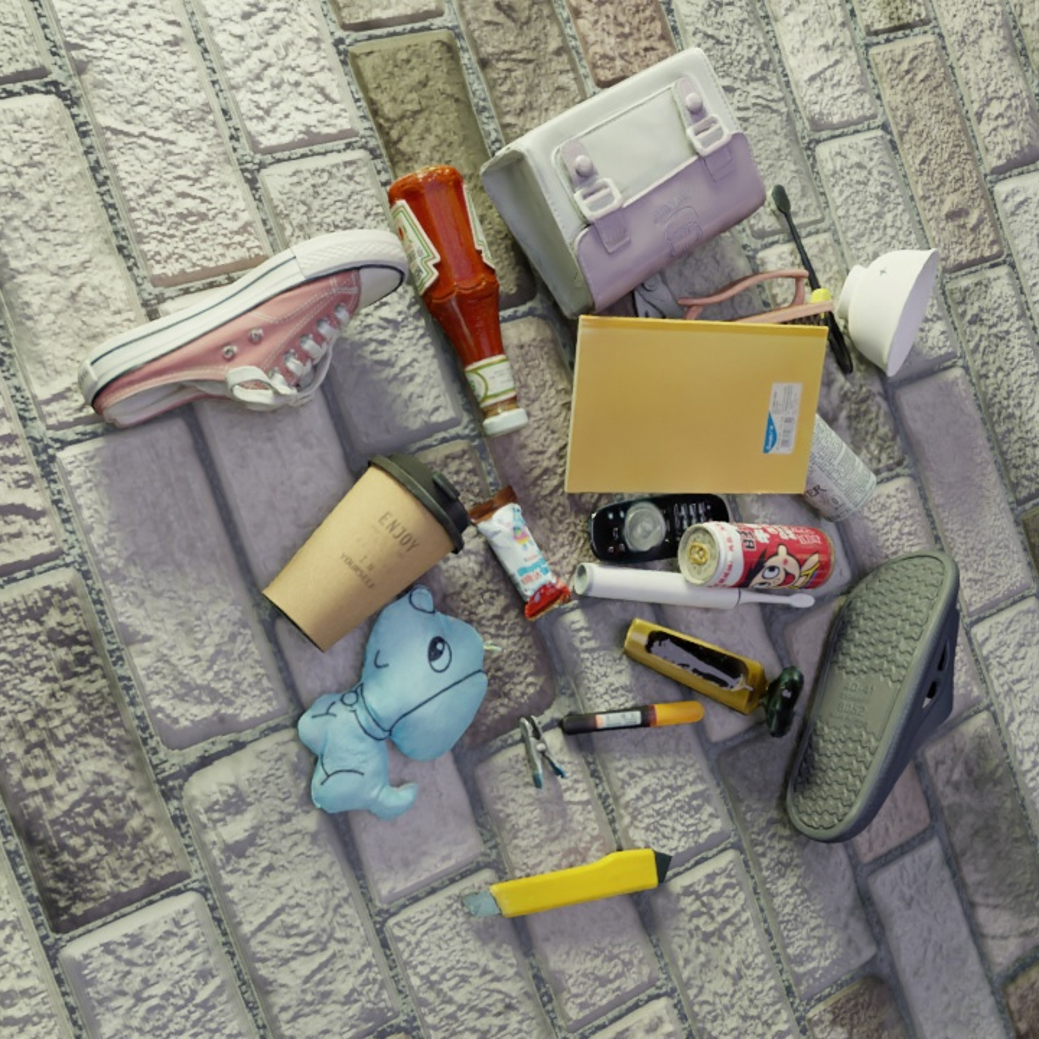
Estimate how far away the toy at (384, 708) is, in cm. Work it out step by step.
Edges: (467, 622), (323, 811)
Physical size parallel to the image plane ~ 17.3 cm
Apparent size = sqrt((467 - 323)**2 + (811 - 622)**2) = 238 px
Focal length ~ 1320 px
Distance from the camera = focal length * physical size / apparent size = 1320 * 17.3 / 238 = 95.9 cm
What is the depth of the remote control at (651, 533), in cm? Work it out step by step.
Edges: (588, 540), (731, 514)
Physical size parallel to the image plane ~ 11.8 cm
Apparent size = sqrt((731 - 588)**2 + (540 - 514)**2) = 145 px
Distance from the camera = focal length * physical size / apparent size = 1320 * 11.8 / 145 = 107.4 cm
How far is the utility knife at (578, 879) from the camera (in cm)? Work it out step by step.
Edges: (463, 906), (670, 863)
Physical size parallel to the image plane ~ 16.4 cm
Apparent size = sqrt((670 - 463)**2 + (906 - 863)**2) = 211 px
Distance from the camera = focal length * physical size / apparent size = 1320 * 16.4 / 211 = 102.6 cm
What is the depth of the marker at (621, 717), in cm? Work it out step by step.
Edges: (557, 726), (704, 710)
Physical size parallel to the image plane ~ 11.9 cm
Apparent size = sqrt((704 - 557)**2 + (726 - 710)**2) = 148 px
Distance from the camera = focal length * physical size / apparent size = 1320 * 11.9 / 148 = 106.1 cm
